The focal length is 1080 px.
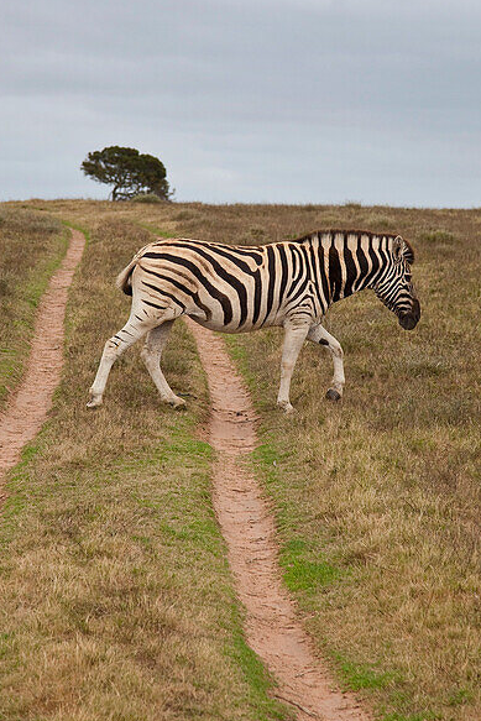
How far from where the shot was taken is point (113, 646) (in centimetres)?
1008

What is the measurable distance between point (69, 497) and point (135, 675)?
4.98 meters

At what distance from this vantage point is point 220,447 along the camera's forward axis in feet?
57.6

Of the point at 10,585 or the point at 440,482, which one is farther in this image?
the point at 440,482

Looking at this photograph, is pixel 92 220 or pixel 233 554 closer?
pixel 233 554

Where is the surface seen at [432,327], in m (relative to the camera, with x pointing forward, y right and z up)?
(25.09, 4.46, 0.78)

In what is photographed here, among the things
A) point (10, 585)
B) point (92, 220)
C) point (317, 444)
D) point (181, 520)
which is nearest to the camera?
point (10, 585)

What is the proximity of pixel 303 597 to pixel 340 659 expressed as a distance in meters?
1.39

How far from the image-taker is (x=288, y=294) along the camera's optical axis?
19.2 m

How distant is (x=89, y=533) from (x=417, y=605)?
392cm

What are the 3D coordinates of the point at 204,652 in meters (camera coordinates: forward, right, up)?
(10.26, -0.33, -2.70)

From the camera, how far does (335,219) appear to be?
150 feet

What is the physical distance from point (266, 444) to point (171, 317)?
2.90 metres

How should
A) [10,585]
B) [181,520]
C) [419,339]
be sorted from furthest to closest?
[419,339], [181,520], [10,585]

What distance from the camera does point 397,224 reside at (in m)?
44.5

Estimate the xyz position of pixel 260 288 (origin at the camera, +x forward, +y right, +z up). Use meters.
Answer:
(18.99, 0.35, 1.27)

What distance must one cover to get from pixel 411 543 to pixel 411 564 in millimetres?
645

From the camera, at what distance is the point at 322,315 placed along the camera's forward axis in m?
19.8

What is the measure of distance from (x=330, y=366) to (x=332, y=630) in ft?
36.7

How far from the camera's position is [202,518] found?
14.0m

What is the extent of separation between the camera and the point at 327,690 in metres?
10.4

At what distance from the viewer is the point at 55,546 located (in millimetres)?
12521

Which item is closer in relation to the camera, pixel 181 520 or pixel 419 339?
pixel 181 520
